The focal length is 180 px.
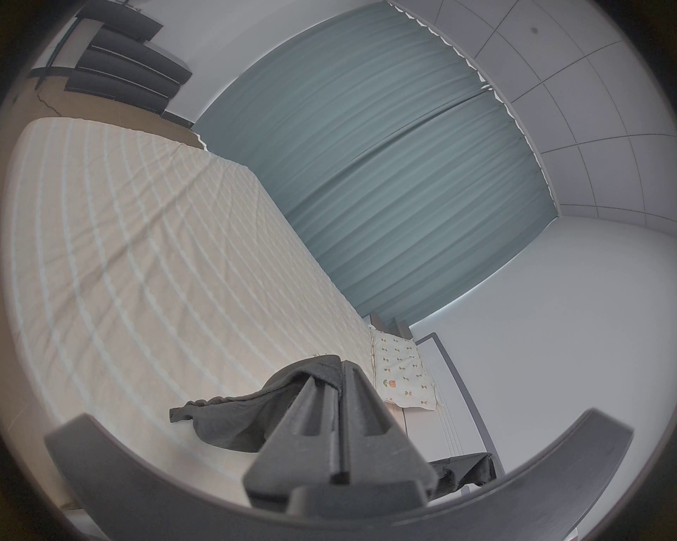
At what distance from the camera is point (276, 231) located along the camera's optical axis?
1.075 meters

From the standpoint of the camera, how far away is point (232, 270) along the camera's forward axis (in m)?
0.579

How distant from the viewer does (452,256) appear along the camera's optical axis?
61.90 inches

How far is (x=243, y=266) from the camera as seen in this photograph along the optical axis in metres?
0.641

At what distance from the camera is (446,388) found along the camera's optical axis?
0.936 m

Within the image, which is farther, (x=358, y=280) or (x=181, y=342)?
(x=358, y=280)

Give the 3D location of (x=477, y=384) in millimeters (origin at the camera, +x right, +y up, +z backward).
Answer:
(844, -690, -820)

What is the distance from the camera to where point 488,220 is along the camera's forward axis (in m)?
1.423

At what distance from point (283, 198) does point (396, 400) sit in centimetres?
180.9

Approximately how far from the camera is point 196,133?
1522mm

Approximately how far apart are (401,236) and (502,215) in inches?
43.09

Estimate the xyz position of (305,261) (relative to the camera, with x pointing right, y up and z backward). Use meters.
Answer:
(-0.213, 0.056, -1.201)

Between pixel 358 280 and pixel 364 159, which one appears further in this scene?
pixel 358 280

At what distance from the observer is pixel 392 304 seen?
5.907 feet

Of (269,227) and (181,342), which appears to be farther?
(269,227)

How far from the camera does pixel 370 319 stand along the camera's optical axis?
69.55 inches

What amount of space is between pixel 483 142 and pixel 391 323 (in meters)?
2.064

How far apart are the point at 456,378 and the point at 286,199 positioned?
1.982 m

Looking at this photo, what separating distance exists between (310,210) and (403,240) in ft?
2.937

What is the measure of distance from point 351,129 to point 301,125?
1.531ft

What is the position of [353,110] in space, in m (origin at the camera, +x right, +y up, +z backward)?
(0.143, 1.452, -1.324)

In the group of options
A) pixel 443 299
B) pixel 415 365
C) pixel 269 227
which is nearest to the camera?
pixel 269 227

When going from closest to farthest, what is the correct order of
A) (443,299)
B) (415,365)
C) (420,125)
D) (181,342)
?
(181,342), (415,365), (420,125), (443,299)
